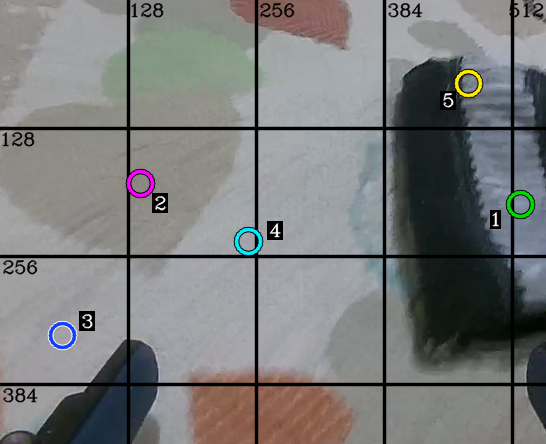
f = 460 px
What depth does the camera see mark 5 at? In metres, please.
approximately 0.217 meters
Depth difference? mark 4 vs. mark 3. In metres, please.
approximately 0.038 meters
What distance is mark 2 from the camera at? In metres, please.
approximately 0.208 meters
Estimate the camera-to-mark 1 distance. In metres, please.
approximately 0.179 meters
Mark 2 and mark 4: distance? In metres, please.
approximately 0.058 meters
